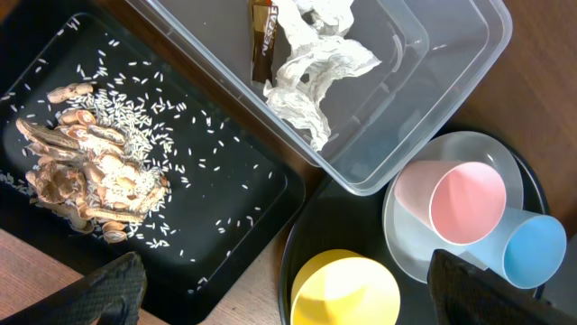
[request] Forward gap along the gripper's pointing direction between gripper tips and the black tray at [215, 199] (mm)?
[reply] Approximately 184 millimeters
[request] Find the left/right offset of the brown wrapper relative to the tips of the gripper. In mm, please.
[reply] Left 21 millimeters
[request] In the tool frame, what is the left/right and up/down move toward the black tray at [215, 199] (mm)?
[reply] Left 77 millimeters and down 95 millimeters
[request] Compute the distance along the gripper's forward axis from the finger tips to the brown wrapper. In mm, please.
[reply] Approximately 198 millimeters
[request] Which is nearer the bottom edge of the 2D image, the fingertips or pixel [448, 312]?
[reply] Pixel [448, 312]
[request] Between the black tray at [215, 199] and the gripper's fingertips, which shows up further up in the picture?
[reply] The black tray at [215, 199]
